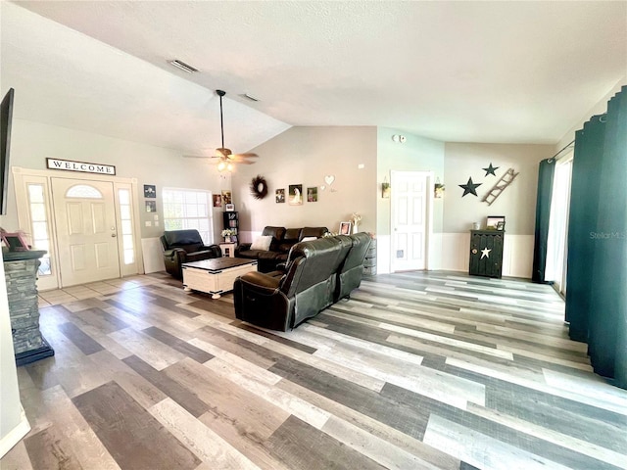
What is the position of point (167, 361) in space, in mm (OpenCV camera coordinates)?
(-1345, 1165, 2371)

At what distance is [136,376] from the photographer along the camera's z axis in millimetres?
2166

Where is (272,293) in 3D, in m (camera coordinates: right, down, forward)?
(-0.44, 0.64, 2.83)

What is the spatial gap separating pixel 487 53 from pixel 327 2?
155 centimetres

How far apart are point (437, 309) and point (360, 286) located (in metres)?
1.42

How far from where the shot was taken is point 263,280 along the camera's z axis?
116 inches

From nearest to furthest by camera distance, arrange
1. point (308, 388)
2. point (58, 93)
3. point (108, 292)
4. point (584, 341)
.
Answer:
point (308, 388), point (584, 341), point (58, 93), point (108, 292)

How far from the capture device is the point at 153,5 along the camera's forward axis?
2.29 metres

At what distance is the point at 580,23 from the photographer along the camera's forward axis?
1.91 meters

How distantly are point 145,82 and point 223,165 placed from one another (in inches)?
61.9

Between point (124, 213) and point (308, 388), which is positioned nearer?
point (308, 388)

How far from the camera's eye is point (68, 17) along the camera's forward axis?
261 centimetres

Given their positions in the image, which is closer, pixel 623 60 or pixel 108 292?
pixel 623 60

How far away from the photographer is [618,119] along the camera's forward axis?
6.56 ft

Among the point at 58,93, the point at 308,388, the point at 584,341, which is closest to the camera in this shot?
the point at 308,388

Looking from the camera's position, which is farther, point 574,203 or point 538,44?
point 574,203

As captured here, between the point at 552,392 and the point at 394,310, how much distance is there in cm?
171

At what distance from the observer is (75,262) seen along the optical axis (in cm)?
498

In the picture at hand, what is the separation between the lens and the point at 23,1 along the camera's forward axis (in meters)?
2.41

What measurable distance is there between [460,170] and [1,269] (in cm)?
660

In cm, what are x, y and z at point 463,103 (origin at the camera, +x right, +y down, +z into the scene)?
(206, -180, 353)

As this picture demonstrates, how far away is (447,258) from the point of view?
5.78m

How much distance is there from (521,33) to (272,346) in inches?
138
